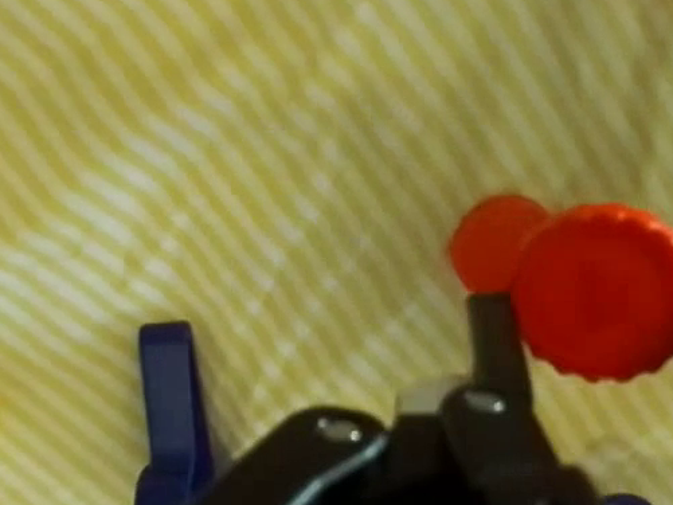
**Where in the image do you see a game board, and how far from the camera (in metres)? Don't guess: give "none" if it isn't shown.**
none

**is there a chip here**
Yes

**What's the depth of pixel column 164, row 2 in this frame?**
0.245 m

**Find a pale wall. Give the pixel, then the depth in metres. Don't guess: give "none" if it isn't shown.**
none

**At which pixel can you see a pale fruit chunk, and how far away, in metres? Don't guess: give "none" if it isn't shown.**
none

